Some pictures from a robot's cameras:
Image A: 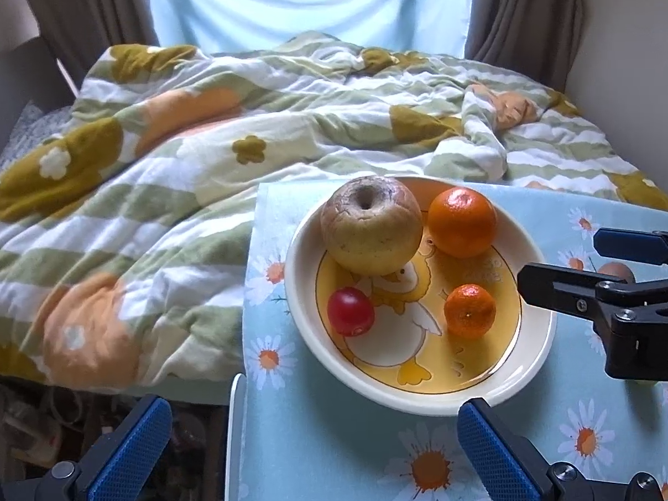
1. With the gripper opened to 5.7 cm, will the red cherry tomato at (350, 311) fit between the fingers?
Yep
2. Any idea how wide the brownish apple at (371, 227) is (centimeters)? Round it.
7 cm
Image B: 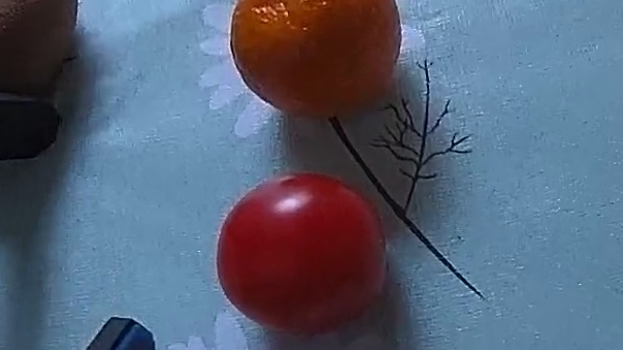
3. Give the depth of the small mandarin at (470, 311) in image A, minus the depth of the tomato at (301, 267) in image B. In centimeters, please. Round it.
10 cm
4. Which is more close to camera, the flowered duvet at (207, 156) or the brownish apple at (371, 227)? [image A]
The brownish apple
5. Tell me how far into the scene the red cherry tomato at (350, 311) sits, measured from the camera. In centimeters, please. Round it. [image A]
21 cm
